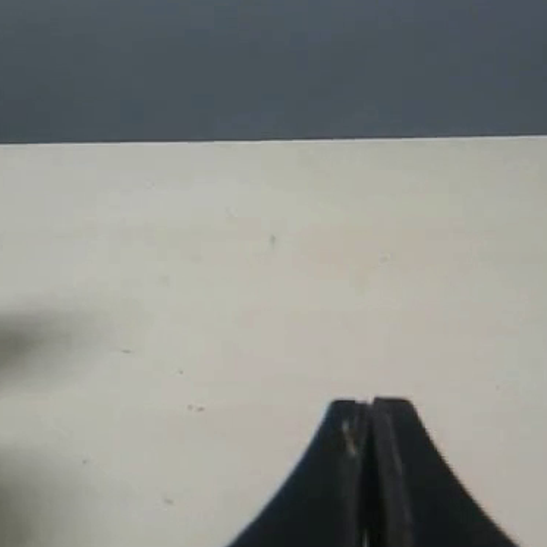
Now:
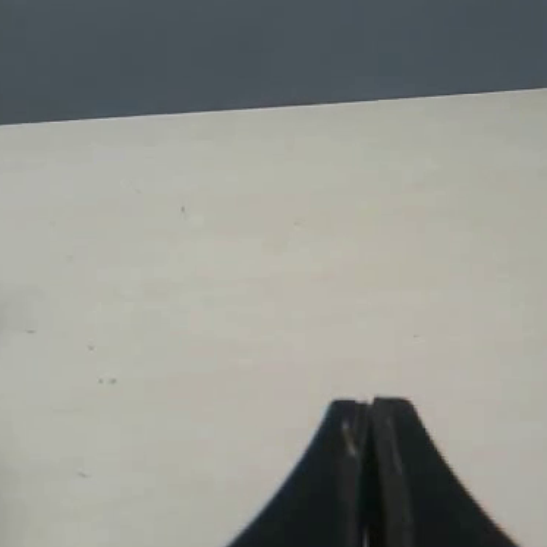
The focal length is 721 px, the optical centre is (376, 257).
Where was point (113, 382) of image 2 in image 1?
[200, 407]
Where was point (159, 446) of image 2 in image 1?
[241, 476]
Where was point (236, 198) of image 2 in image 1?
[325, 231]
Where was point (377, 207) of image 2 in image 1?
[463, 249]
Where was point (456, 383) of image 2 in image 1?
[539, 439]
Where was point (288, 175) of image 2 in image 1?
[375, 210]
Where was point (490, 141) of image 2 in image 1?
out of view
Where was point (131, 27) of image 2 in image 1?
[232, 55]
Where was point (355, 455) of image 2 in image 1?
on the gripper
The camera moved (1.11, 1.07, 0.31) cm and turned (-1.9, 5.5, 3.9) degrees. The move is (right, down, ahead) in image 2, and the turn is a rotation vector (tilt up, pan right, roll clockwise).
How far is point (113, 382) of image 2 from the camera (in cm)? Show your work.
In image 1: (200, 407)
Lens distortion: small
Without the rotation = (200, 407) rotated by (1.9, -5.5, -3.9) degrees = (136, 400)
Shift in x = 136 - 113 = 23 px
Pixels from centre = 136 - 376 = -240 px
Depth = (focal length × move right - pixels from centre × move ahead) / shift = (721 × 1.11 - (-240) × 0.31) / 23 = (800.31 - (-74.4)) / 23 = 874.71 / 23 = 38.0 cm
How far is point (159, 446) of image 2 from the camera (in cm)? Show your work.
In image 1: (241, 476)
Lens distortion: small
Without the rotation = (241, 476) rotated by (1.9, -5.5, -3.9) degrees = (184, 466)
Shift in x = 184 - 159 = 25 px
Pixels from centre = 184 - 376 = -192 px
Depth = (focal length × move right - pixels from centre × move ahead) / shift = (721 × 1.11 - (-192) × 0.31) / 25 = (800.31 - (-59.52)) / 25 = 859.83 / 25 = 34.4 cm
